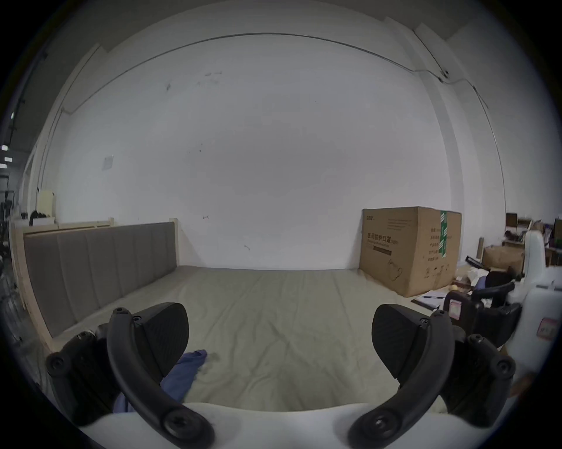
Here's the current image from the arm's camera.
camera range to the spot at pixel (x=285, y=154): 1.2 meters
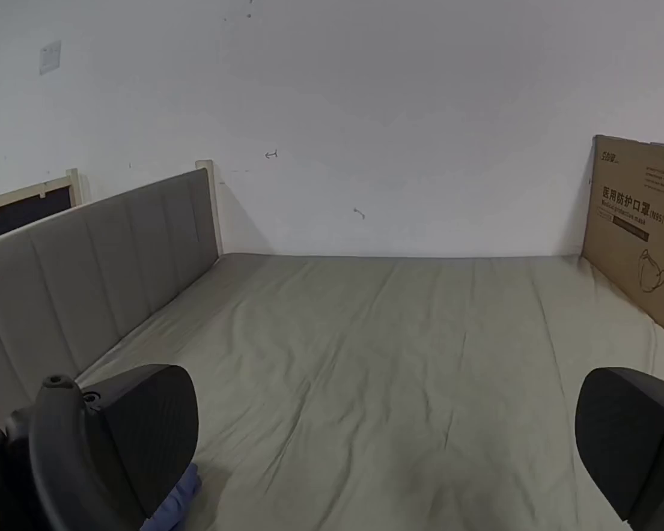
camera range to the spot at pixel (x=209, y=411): 0.6 meters
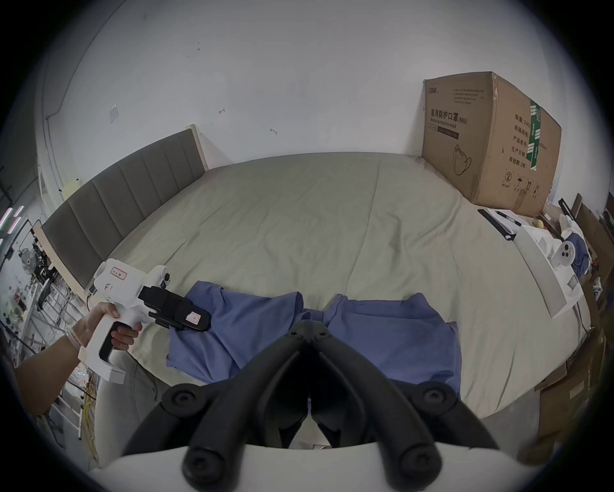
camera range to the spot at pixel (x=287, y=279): 0.3 meters
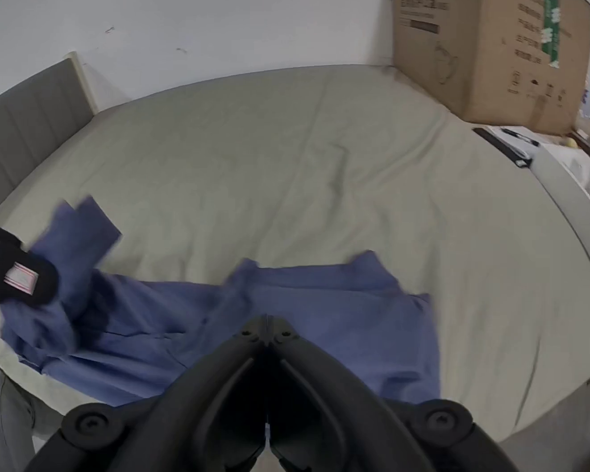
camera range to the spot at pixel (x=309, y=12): 0.7 meters
